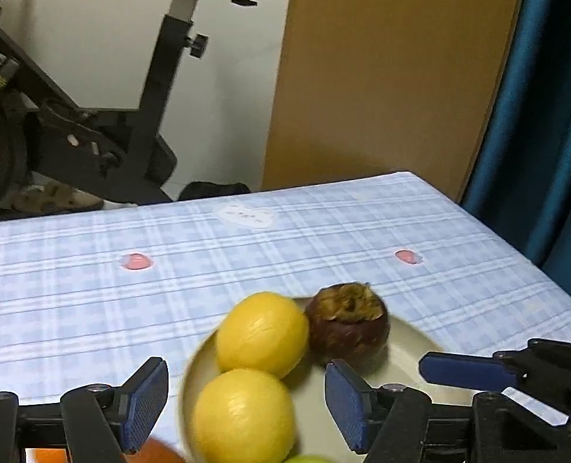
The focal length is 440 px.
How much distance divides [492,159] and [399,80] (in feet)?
0.62

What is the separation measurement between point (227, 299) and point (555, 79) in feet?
1.81

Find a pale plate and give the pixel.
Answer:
(423, 343)

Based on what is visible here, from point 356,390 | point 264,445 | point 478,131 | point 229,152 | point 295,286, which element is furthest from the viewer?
point 229,152

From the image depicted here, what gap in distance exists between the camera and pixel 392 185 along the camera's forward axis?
59.8 centimetres

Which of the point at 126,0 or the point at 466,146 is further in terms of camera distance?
the point at 126,0

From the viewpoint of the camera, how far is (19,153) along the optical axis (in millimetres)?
993

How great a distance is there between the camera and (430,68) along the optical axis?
22.39 inches

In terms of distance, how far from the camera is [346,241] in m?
0.45

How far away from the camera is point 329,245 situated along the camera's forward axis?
443 millimetres

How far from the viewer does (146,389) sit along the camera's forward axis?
0.375 ft

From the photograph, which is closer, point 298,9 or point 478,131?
point 298,9

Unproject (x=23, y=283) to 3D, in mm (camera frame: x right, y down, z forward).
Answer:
(-220, 41, 322)

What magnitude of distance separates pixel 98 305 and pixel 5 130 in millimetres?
910

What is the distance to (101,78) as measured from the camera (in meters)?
1.18

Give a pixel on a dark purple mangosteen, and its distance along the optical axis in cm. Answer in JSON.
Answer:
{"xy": [347, 325], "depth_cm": 27.6}

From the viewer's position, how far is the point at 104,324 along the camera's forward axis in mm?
304

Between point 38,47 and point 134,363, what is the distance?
4.086 ft

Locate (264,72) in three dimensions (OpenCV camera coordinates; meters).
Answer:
(-0.052, -0.453, 1.198)
